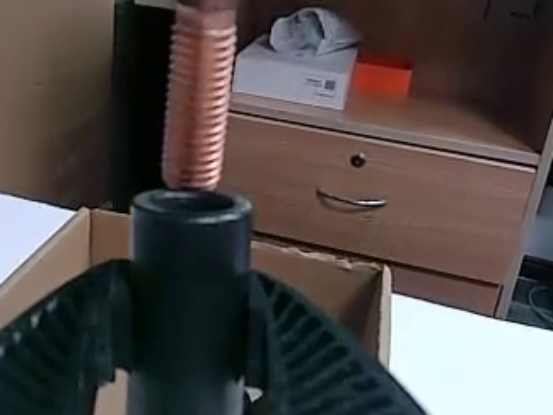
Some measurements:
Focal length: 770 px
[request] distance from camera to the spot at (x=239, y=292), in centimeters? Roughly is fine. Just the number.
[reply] 12
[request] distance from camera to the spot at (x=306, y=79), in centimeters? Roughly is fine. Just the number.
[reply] 102
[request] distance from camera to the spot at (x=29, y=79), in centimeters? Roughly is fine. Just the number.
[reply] 97
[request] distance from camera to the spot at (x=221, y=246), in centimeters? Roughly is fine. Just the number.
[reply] 12
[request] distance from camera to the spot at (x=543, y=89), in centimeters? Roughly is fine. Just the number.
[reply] 99
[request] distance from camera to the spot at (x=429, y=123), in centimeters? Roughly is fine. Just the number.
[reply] 100
